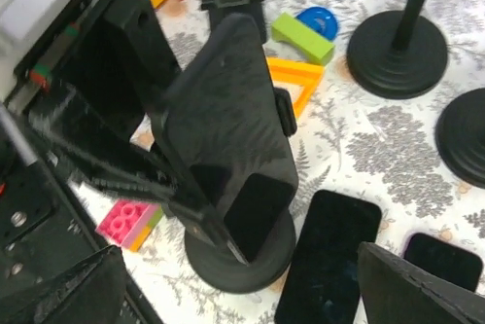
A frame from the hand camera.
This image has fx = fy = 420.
Prompt: Is a right pan the correct fix for the phone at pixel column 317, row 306 being off-centre?
Response: yes

Prompt: In a NumPy image array indexed as img[row, col] with row 0 at the top, is the row index of the phone smaller than that of the green block at pixel column 292, row 32?
Response: no

Prompt: If you push the phone sideways from its left side, as seen from the camera, does it move toward the gripper or away from the gripper?
Response: away from the gripper

